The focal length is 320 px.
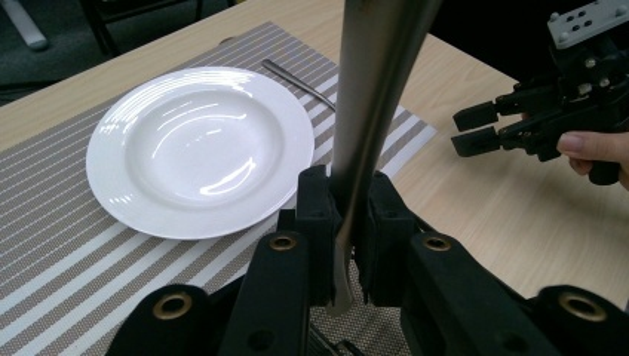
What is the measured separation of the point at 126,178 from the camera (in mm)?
288

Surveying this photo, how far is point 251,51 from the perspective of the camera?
1.458 feet

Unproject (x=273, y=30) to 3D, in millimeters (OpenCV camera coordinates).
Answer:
(-61, -219, 476)

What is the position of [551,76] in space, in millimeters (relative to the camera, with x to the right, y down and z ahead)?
(222, -96, 300)

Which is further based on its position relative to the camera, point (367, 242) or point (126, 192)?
point (126, 192)

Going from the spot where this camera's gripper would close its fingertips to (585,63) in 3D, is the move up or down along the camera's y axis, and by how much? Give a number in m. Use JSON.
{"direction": "up", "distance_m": 0.095}

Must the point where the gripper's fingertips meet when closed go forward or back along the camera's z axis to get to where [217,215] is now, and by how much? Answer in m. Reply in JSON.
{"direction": "forward", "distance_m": 0.160}

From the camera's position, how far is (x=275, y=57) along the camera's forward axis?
1.449ft

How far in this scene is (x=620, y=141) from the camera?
0.245m

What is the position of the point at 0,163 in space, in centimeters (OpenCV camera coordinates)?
(-31.1, -1.4, 31.7)

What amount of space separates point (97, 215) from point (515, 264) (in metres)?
0.393

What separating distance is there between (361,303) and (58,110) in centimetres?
38.7

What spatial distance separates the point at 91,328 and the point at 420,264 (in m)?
0.281

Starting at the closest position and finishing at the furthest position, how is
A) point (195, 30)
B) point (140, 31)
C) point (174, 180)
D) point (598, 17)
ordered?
point (598, 17) < point (174, 180) < point (195, 30) < point (140, 31)

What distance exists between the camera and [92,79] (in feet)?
1.289

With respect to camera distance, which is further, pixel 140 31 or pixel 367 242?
pixel 140 31

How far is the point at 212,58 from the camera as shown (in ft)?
1.412

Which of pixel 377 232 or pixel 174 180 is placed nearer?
pixel 377 232

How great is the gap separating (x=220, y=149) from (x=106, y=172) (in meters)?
0.105

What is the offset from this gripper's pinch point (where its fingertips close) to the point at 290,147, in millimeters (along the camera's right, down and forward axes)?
(-34, -38, 208)

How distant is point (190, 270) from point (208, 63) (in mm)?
278

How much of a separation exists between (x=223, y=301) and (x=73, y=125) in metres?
0.386

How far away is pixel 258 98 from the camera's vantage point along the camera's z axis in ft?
1.168

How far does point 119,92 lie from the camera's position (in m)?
0.384

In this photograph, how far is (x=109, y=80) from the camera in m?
0.394

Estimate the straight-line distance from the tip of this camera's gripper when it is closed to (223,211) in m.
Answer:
0.189

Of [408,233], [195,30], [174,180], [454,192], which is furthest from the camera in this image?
[195,30]
